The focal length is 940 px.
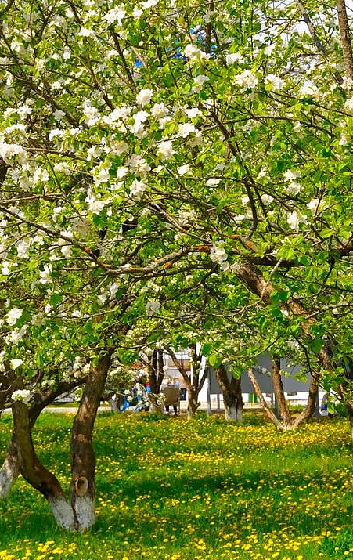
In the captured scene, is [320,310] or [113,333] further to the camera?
[113,333]

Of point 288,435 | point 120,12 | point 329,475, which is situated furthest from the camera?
point 288,435

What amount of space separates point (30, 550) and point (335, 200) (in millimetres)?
10676

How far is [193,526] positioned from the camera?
55.6 ft

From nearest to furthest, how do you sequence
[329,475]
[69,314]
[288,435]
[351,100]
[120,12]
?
[351,100] < [120,12] < [69,314] < [329,475] < [288,435]

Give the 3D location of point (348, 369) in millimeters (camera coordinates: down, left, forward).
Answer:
(824, -1593, 8652)

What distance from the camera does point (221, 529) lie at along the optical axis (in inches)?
657

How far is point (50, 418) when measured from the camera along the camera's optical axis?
3407 cm

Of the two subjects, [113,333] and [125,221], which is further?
[113,333]

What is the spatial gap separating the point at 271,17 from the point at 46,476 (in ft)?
33.2

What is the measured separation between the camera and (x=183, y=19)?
8099 mm

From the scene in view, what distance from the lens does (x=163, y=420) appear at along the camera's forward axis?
35.0 meters

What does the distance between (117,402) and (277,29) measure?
33.8 metres

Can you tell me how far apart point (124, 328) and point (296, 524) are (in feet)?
23.4

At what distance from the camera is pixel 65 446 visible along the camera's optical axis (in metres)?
26.8

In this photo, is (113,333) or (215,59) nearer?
(215,59)

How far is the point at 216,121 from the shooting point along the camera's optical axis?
21.0ft

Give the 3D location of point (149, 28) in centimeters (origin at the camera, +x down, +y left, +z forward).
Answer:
(-217, 23, 806)

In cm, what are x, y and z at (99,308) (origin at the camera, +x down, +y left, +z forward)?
(27, 74, 911)

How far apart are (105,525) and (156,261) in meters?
9.75

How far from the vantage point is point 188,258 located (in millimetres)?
10037

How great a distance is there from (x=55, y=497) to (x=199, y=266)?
372 inches

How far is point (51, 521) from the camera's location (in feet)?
57.5
